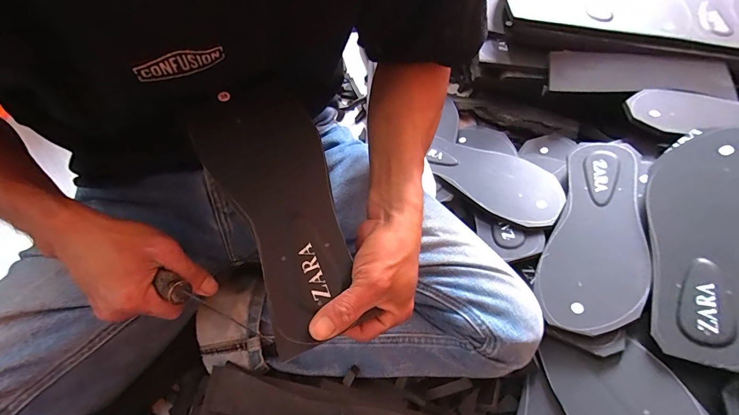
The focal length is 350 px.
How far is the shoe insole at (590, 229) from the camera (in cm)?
41.2
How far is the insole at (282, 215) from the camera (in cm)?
29.1
